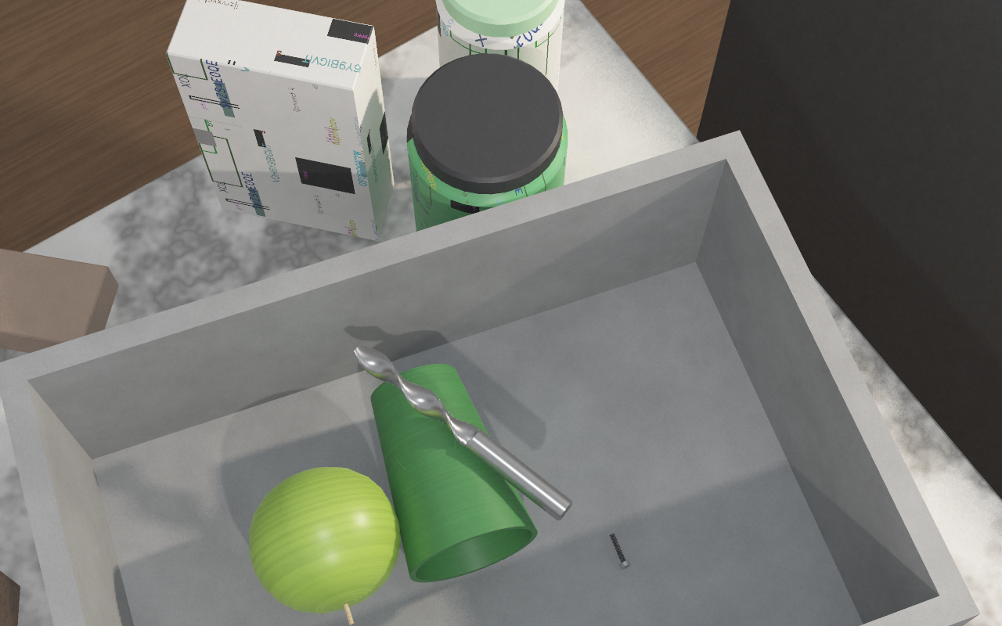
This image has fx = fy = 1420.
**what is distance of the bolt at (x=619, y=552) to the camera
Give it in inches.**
The camera is 29.3 in from the bolt at (x=619, y=552).

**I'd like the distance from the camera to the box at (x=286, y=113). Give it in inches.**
I'd estimate 28.1 in.

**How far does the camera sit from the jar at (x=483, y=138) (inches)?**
Close to 27.4 in.

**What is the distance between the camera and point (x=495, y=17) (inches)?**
It's roughly 28.1 in from the lens.

